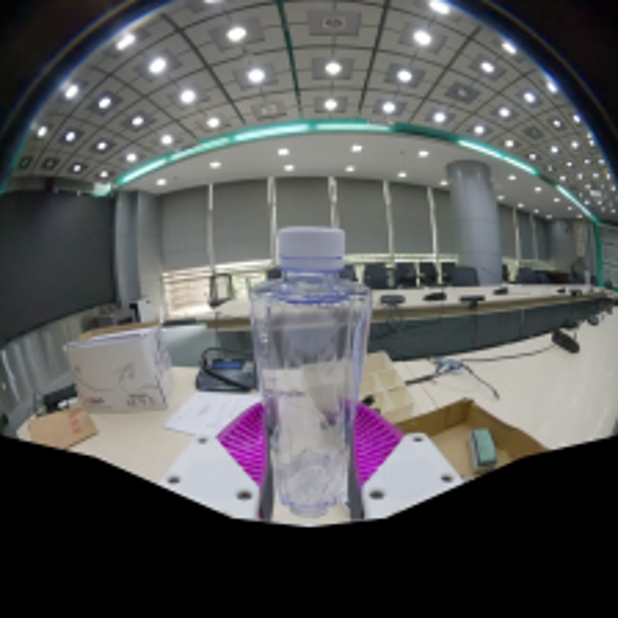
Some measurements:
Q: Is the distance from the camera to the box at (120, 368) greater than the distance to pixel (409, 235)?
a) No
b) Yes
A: a)
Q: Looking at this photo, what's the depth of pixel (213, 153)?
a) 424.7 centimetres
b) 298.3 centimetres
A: b)
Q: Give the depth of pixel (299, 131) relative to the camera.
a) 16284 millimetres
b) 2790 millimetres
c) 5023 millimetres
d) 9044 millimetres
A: b)
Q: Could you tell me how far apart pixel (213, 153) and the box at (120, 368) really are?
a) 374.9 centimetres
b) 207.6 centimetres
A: a)
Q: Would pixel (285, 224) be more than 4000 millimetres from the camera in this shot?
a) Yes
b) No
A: a)
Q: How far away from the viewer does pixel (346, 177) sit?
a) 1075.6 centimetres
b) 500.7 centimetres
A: b)
